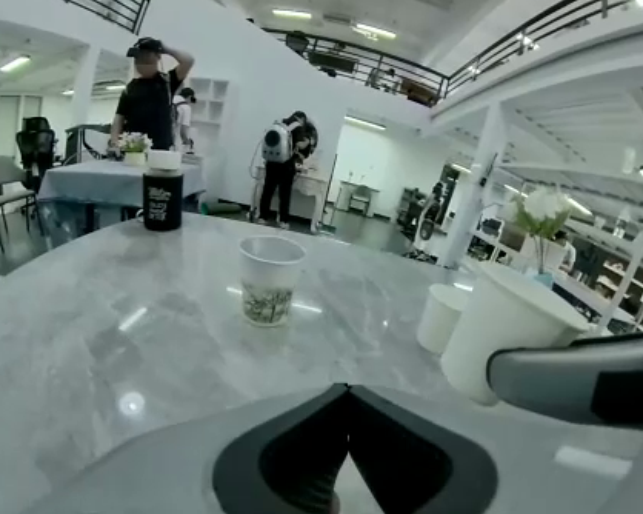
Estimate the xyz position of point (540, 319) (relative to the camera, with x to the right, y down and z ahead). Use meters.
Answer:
(0.103, 0.029, 0.080)

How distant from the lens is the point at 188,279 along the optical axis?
1.018 feet

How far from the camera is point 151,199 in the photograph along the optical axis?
16.07 inches

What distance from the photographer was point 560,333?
7.3cm

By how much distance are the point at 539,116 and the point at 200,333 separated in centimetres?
424.9

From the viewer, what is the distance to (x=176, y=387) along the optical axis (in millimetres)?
163

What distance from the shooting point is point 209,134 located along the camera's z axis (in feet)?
10.28

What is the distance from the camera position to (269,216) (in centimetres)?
328.2

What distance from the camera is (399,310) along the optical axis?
14.06 inches

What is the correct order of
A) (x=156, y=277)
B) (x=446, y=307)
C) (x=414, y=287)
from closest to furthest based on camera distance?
1. (x=446, y=307)
2. (x=156, y=277)
3. (x=414, y=287)

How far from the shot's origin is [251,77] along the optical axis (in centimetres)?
293.9

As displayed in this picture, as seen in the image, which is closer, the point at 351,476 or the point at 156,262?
the point at 351,476

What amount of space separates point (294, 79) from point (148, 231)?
3660mm

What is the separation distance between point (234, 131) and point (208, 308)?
12.082 feet

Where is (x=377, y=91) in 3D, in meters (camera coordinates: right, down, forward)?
(1.061, -3.404, 4.134)

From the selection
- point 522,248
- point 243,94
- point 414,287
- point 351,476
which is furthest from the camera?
point 243,94

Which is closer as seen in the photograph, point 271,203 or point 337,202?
point 271,203

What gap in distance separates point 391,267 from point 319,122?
11.181 ft

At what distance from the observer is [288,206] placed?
3104 mm

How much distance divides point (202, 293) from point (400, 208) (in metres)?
5.68

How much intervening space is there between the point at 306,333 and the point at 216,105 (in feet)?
12.66

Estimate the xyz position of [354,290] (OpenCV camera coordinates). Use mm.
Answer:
(56, 57, 391)
